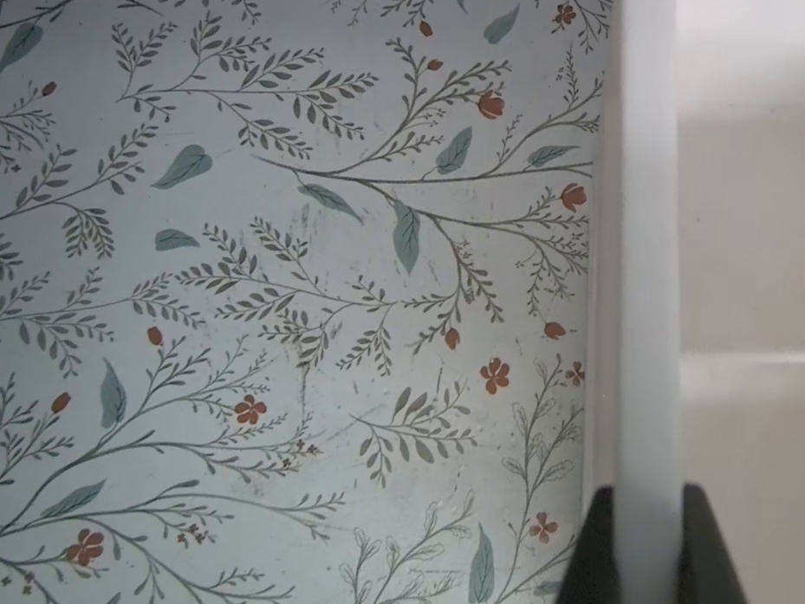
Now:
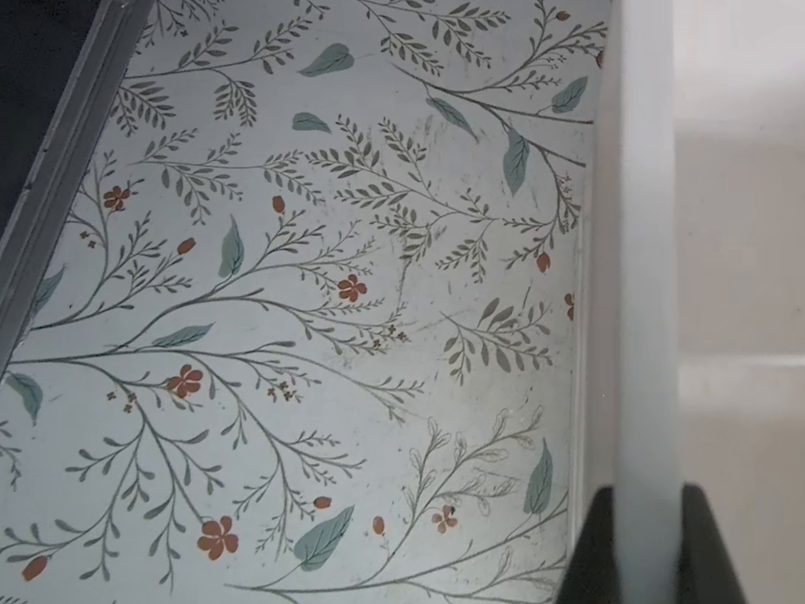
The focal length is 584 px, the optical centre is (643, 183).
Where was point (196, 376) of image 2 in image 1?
[96, 539]
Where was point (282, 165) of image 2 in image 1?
[151, 293]
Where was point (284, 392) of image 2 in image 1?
[195, 535]
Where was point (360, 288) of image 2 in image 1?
[258, 407]
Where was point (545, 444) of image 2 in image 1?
[481, 529]
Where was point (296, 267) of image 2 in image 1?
[186, 400]
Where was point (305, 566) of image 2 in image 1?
out of view
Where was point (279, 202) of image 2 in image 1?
[155, 333]
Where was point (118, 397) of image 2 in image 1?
[14, 580]
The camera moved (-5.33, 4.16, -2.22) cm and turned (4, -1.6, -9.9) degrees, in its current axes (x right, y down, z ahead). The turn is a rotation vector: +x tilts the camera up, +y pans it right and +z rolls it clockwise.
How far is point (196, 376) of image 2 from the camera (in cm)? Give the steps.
Same point in image 1: (96, 539)
Lens distortion: small, but non-square pixels can throw off triangulation
Depth ≈ 30.9 cm
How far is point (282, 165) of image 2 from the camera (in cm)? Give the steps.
Same point in image 1: (151, 293)
Lens distortion: small
With the camera's turn undone = (151, 293) rotated by (-4, 1.6, 9.9) degrees = (159, 248)
Disparity in x = 159 − 282 = -123 px
Pixels from centre = 159 − 643 = -484 px
Depth = (focal length × move right − pixels from centre × move ahead) ÷ disparity = (584 × (-5.33) − (-484) × (-2.22)) ÷ (-123) = (-3112.72 − 1074.48) ÷ (-123) = -4187.2 ÷ (-123) = 34.0 cm
